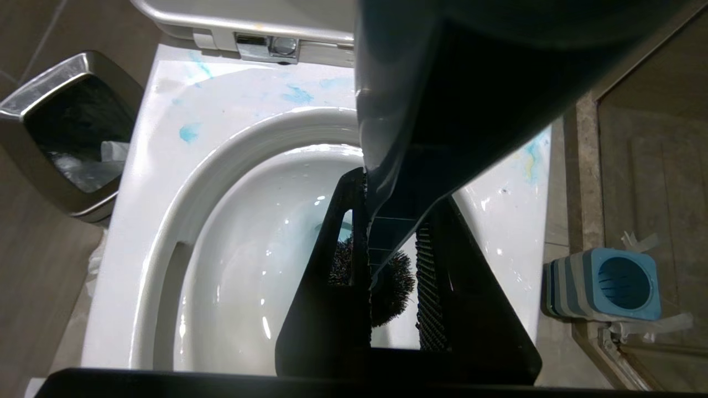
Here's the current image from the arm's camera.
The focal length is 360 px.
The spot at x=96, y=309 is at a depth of 0.263 m.
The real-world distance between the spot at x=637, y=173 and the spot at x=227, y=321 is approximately 0.702 m.
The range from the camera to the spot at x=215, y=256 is 0.325 m.
